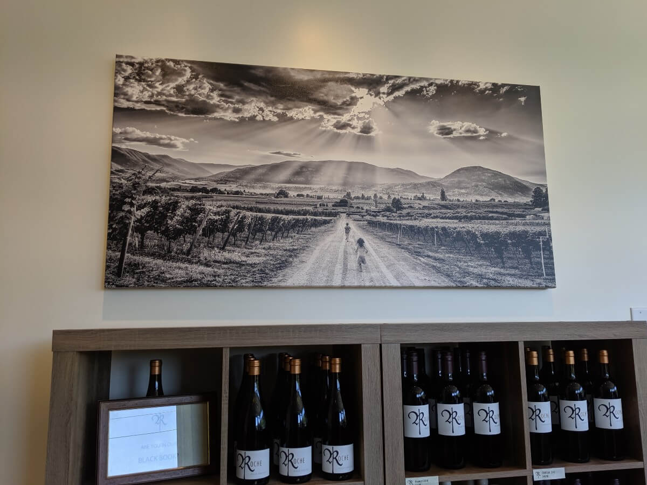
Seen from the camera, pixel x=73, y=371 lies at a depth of 5.1 ft.
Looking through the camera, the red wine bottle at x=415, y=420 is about 5.5 ft away.
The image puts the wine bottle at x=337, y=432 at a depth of 5.5 ft.
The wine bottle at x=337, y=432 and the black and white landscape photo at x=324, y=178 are 2.3 ft apart.
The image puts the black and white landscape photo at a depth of 6.4 ft.
